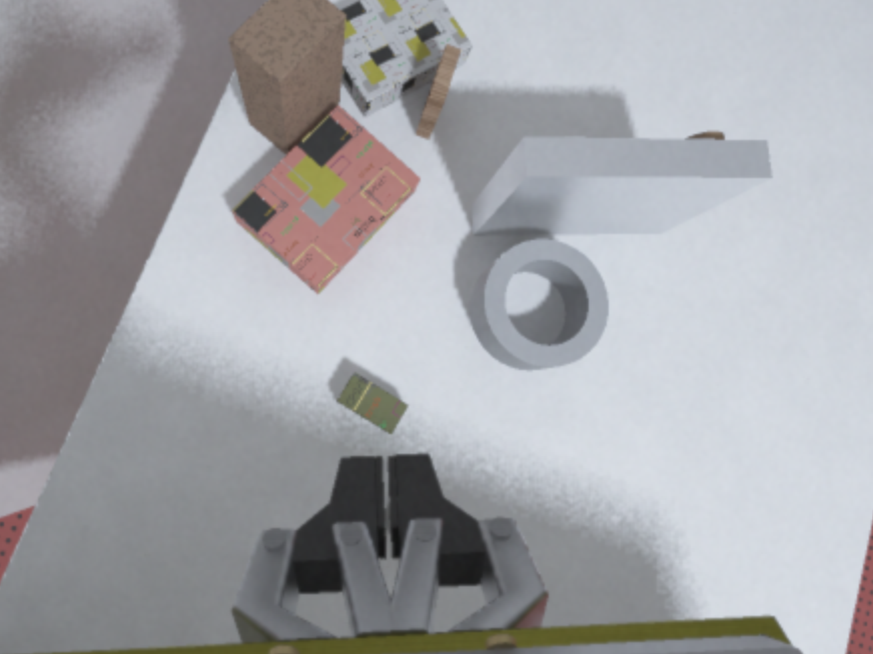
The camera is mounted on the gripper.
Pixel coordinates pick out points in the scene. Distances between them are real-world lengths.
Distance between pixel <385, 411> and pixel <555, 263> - 199 millimeters
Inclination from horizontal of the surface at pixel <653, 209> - 90°
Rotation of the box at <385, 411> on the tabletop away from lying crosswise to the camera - 30°
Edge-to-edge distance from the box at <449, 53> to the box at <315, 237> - 43 millimeters
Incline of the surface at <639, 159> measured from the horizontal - 0°
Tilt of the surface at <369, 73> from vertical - 90°
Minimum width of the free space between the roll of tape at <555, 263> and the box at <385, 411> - 91 millimeters
